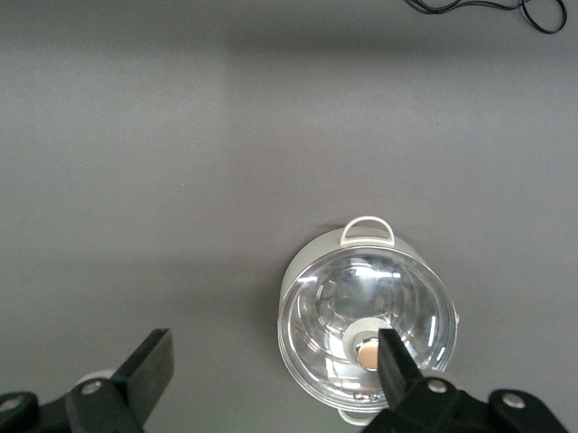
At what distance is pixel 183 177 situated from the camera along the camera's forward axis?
579mm

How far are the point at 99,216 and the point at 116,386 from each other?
1.816 feet

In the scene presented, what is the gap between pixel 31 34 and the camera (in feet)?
1.814

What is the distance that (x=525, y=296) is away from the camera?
59.0 centimetres

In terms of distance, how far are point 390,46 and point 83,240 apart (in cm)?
60.1

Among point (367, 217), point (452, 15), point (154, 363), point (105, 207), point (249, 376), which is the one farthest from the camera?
point (249, 376)

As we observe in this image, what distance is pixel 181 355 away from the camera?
62.8cm

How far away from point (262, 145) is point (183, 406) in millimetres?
498

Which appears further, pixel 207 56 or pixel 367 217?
pixel 207 56

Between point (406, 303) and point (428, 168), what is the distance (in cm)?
21.9

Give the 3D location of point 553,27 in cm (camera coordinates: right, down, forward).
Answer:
(39.7, -28.9, 52.7)

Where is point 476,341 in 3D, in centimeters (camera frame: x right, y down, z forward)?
(32.3, 21.6, 60.6)

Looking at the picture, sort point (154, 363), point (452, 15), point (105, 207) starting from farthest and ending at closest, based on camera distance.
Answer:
point (105, 207)
point (452, 15)
point (154, 363)

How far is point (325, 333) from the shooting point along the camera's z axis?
572mm

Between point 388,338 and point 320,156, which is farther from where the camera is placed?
point 320,156

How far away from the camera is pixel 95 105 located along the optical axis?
0.566 meters

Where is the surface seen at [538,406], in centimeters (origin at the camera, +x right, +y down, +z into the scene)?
(6.8, 5.2, 9.5)

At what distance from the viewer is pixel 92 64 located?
0.557 metres

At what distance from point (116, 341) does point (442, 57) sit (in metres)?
0.731

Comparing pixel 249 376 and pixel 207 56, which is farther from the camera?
pixel 249 376

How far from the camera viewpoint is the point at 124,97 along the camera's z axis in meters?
0.563

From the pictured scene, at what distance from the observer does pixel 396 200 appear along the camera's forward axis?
1.882 ft

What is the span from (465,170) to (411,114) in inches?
4.99
